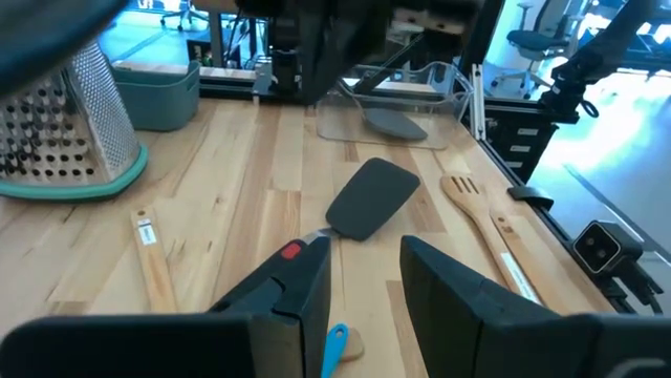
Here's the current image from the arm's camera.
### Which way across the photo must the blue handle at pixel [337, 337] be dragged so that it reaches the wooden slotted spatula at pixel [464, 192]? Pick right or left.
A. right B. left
A

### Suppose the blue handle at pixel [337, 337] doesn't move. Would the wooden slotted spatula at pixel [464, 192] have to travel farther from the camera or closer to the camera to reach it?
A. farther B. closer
B

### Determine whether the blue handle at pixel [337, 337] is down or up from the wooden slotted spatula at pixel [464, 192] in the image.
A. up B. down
B

